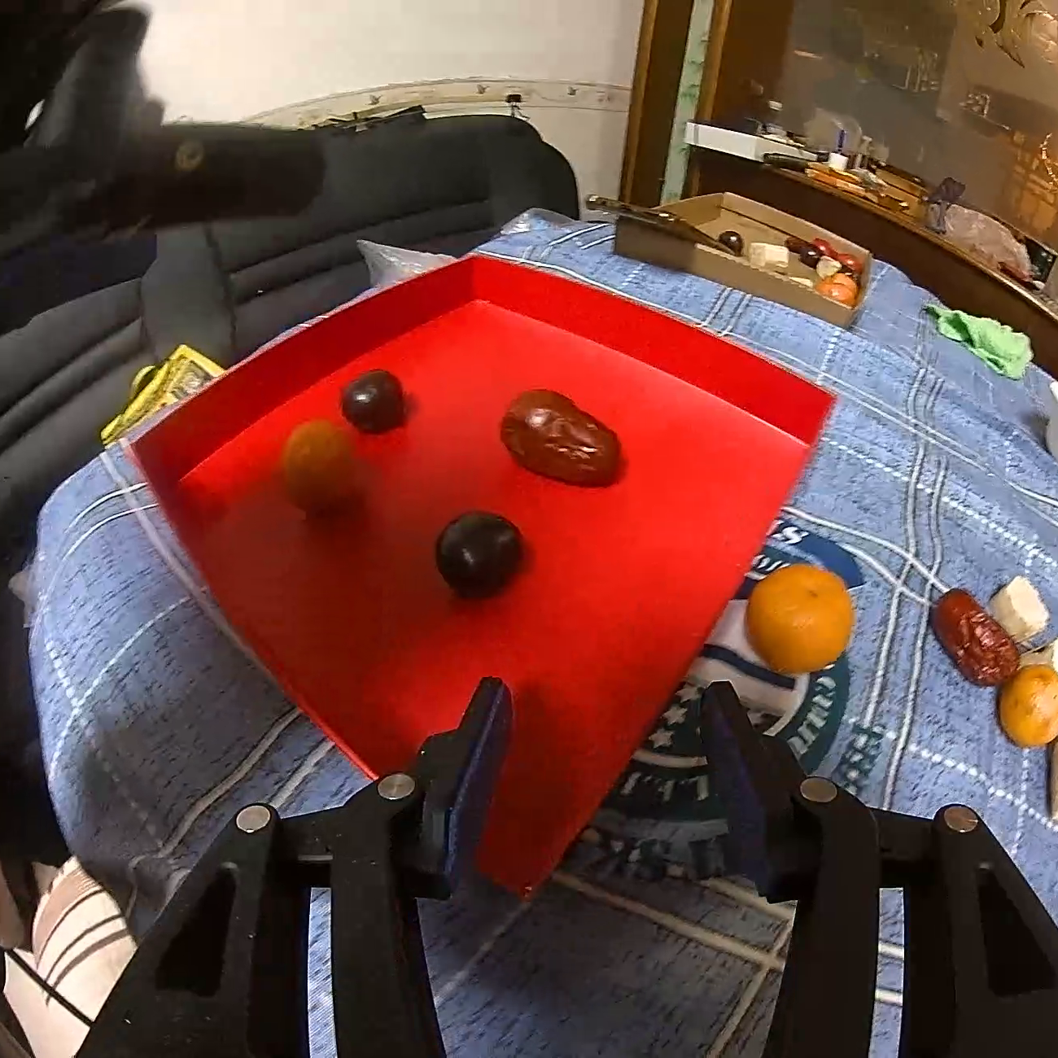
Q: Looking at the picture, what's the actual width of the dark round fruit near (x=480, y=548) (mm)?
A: Measured across, the dark round fruit near (x=480, y=548) comes to 27 millimetres.
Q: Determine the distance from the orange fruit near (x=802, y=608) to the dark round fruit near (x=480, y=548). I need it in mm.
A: The orange fruit near (x=802, y=608) and the dark round fruit near (x=480, y=548) are 98 millimetres apart.
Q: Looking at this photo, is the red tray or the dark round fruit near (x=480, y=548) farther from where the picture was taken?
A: Of the red tray and the dark round fruit near (x=480, y=548), the one farther from the camera is the red tray.
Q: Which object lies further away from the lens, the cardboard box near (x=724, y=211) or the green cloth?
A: Comparing the green cloth and the cardboard box near (x=724, y=211), the more distant object is the cardboard box.
